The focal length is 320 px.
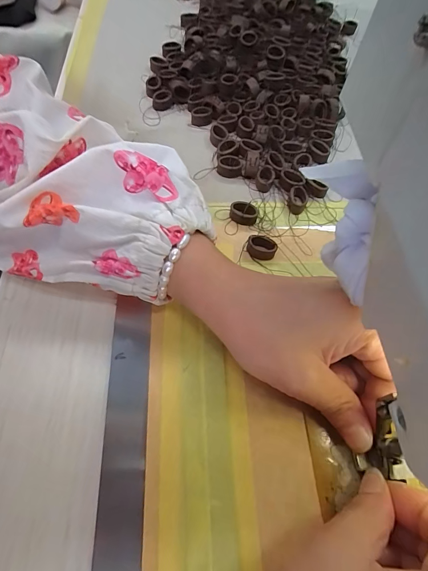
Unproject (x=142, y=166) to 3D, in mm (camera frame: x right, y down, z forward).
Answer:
(-36, -60, 163)

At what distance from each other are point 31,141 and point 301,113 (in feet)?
0.769

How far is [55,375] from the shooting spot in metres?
0.183

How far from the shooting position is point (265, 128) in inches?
10.83

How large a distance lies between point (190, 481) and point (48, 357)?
104 millimetres

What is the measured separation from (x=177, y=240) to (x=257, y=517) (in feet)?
0.456

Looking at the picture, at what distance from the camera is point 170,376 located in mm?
183

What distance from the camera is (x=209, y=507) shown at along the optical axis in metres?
0.154

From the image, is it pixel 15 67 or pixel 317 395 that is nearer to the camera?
pixel 317 395

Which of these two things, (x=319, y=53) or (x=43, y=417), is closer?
(x=43, y=417)

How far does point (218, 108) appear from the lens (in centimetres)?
29.5

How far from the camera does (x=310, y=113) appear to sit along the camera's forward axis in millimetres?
293

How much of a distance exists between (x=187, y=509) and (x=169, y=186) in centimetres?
15.8

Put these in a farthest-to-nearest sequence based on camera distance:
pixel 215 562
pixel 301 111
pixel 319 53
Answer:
1. pixel 319 53
2. pixel 301 111
3. pixel 215 562

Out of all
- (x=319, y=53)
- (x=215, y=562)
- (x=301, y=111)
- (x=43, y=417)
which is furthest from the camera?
(x=319, y=53)

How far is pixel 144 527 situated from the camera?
15.1 centimetres

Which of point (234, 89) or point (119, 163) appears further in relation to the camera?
point (234, 89)

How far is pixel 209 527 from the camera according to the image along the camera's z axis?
0.151 meters

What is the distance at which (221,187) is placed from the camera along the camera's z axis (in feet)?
0.850

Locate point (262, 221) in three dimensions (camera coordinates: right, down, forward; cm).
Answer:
(3.6, -4.8, 24.3)

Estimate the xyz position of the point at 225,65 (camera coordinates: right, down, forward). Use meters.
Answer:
(0.011, -0.211, 0.311)

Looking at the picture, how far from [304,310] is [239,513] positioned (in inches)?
3.98

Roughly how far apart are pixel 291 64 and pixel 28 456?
0.401 m
